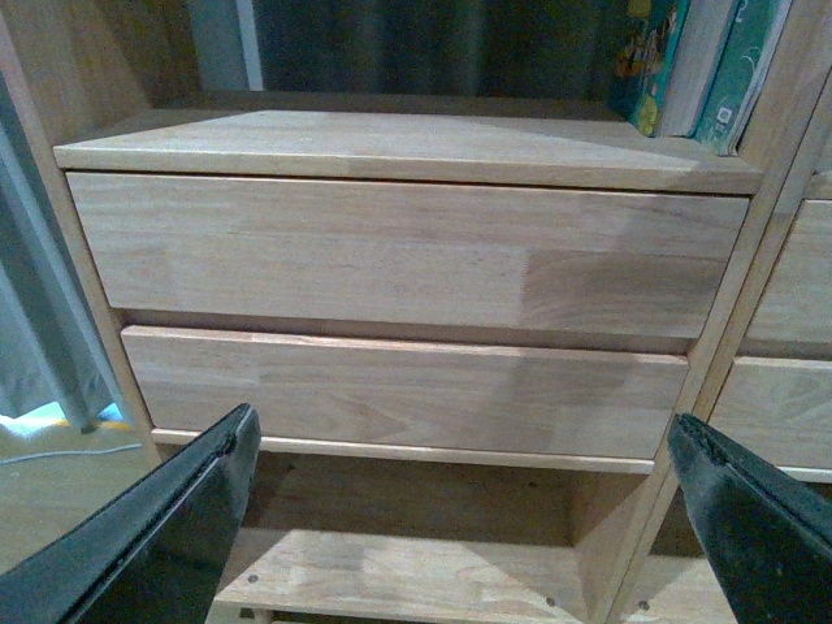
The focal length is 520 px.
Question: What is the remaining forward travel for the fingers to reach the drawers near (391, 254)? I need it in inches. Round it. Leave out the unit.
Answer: 13

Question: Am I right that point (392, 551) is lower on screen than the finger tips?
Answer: yes

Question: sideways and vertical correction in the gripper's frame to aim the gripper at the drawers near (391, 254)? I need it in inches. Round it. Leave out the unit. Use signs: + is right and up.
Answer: [-1, -4]

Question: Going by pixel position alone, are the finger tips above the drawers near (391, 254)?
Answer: no

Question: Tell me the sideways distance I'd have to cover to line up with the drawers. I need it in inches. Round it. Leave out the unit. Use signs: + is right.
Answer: -1

